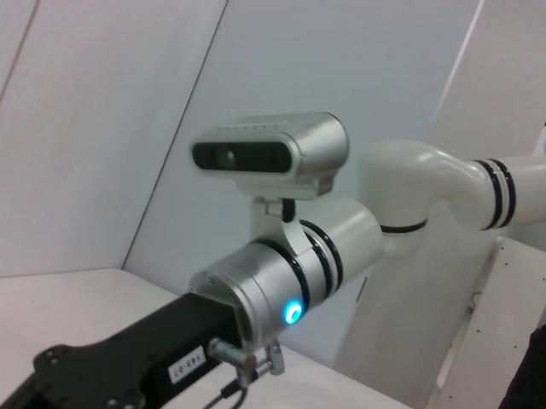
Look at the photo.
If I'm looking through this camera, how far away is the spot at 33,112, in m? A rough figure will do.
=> 0.58 m
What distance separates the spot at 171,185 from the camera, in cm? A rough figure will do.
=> 91 cm
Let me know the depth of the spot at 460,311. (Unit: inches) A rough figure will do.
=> 75 in
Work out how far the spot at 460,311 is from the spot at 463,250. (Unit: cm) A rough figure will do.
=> 23 cm
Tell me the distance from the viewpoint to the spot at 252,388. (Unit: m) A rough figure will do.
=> 0.62 m
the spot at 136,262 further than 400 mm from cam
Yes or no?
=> yes
